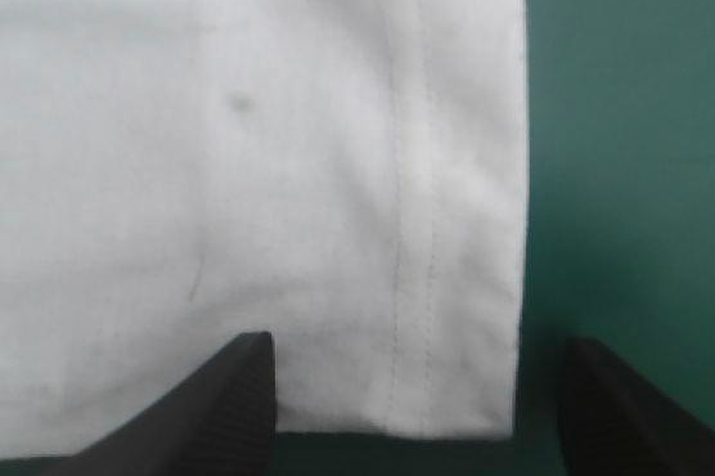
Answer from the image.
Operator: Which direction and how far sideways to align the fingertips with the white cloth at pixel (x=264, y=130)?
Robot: left by 27 mm
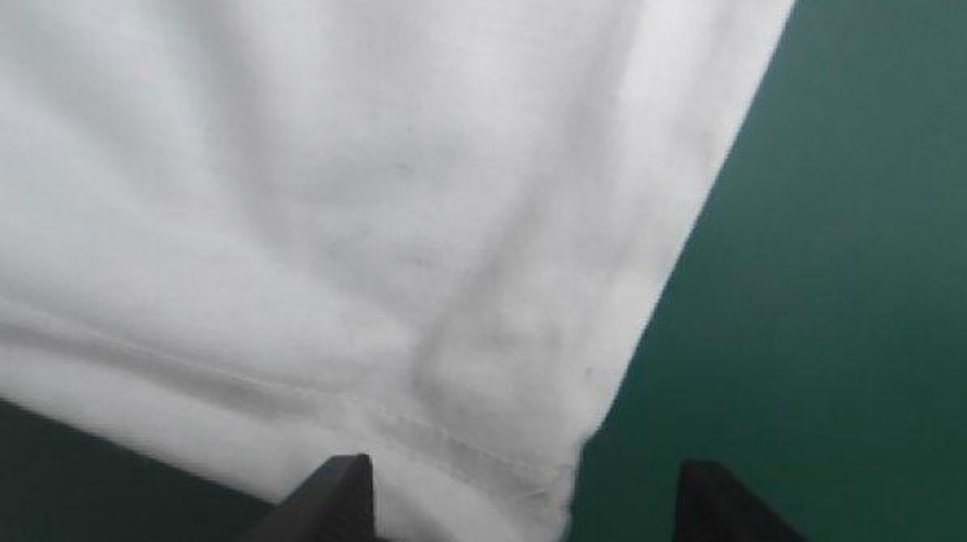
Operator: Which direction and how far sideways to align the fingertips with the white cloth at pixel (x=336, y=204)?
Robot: left by 32 mm
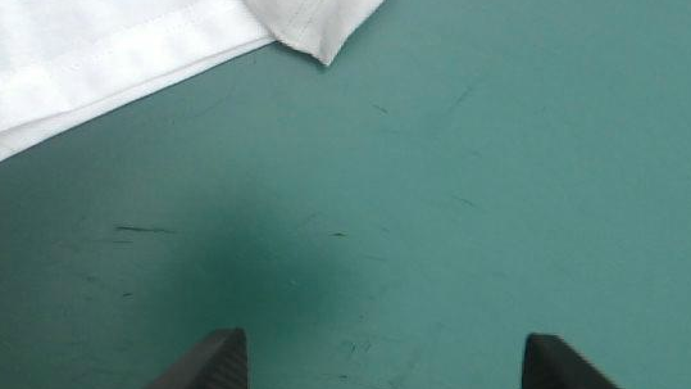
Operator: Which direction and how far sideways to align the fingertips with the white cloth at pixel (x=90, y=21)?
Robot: left by 111 mm
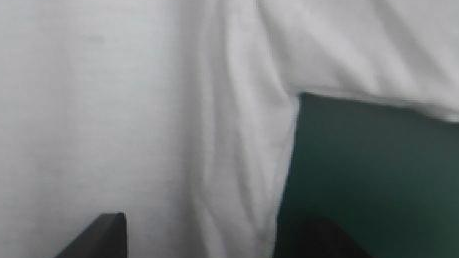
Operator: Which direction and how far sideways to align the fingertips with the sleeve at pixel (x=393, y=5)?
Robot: right by 44 mm
